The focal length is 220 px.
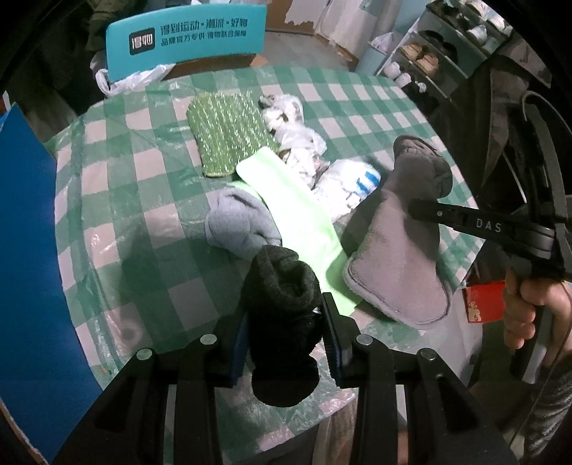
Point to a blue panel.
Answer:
(25,250)

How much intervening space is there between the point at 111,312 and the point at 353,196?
0.225 m

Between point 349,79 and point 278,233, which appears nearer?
point 278,233

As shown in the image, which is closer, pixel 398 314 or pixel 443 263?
pixel 398 314

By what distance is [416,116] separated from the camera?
33.4 centimetres

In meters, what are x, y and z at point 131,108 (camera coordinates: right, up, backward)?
(-0.179, 0.155, -0.173)

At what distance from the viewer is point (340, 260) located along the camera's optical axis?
19.3 centimetres

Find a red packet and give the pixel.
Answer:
[482,304]

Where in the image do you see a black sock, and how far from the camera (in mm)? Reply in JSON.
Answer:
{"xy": [282, 304], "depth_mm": 96}

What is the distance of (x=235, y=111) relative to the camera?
0.201m

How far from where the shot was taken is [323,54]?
1068mm

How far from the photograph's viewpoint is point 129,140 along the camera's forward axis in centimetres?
16.9

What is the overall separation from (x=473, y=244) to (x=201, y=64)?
64.2 centimetres

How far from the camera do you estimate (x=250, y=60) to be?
0.399m

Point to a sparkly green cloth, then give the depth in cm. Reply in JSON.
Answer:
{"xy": [228, 132], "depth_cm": 19.6}

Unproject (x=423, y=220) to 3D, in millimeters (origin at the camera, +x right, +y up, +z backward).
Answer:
(129, 19, -175)

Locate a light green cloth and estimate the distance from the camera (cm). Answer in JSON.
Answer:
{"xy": [289, 214], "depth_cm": 17.3}

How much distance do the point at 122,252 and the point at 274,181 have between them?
0.460ft

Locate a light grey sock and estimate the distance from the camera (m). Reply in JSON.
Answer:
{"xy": [239, 223], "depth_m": 0.150}

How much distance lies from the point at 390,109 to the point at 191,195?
1.249 ft

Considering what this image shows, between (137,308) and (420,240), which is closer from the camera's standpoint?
(137,308)

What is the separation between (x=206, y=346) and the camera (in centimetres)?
7.3

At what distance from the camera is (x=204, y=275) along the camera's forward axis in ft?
0.540
